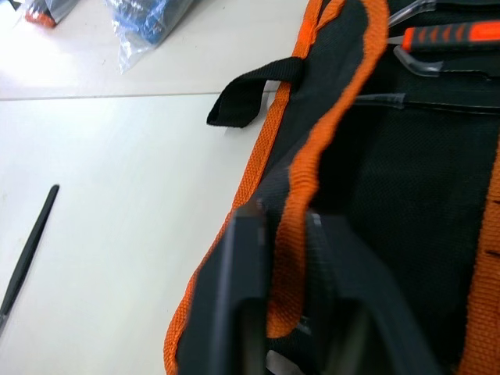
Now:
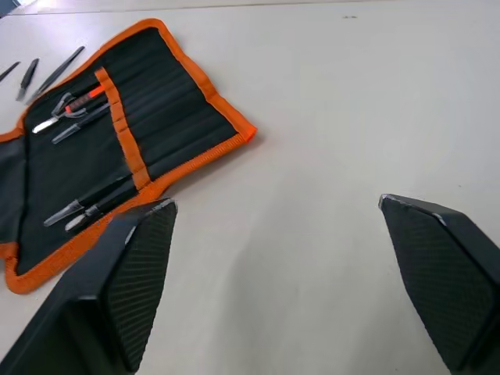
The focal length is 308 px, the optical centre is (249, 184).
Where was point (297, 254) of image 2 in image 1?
out of view
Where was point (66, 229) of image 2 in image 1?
out of view
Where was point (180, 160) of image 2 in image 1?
out of view
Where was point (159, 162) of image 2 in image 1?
out of view
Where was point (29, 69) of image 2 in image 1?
out of view
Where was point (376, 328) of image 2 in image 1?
out of view
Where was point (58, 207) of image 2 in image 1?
out of view
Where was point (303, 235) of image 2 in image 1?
out of view
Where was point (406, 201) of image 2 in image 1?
on the gripper
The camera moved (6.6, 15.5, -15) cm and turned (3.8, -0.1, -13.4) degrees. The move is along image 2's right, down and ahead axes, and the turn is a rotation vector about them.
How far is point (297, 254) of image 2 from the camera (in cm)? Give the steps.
Match in image 1: out of view, so can't triangulate
Estimated depth ≈ 12.8 cm
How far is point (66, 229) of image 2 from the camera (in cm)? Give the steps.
Match in image 1: out of view, so can't triangulate
Estimated depth ≈ 17.7 cm
